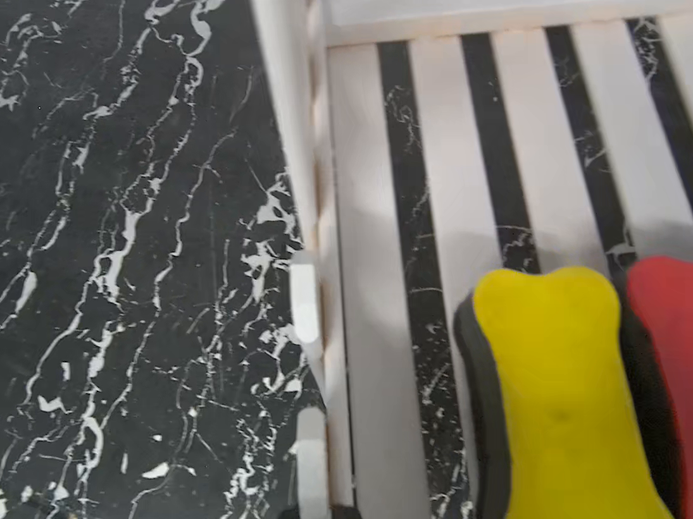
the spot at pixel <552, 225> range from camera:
0.152 meters
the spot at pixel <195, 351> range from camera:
0.263 meters
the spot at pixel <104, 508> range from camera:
0.228 meters
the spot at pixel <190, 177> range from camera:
0.311 meters
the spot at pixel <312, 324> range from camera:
0.105 meters
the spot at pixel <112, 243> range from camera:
0.292 meters
